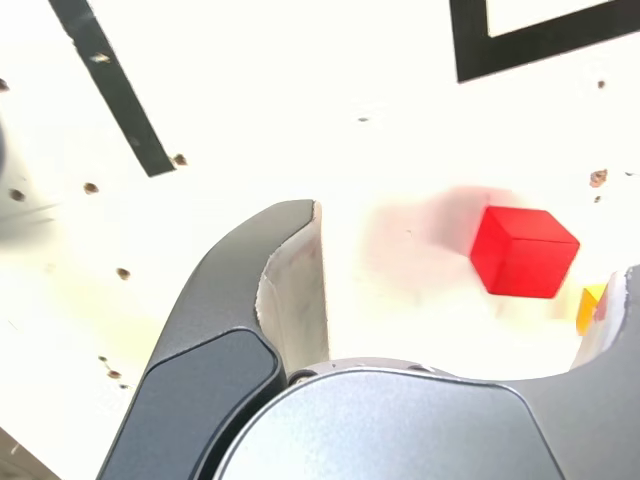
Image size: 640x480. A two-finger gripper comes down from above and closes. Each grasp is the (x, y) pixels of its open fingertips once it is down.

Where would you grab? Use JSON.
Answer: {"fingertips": [[463, 292], [543, 178]]}

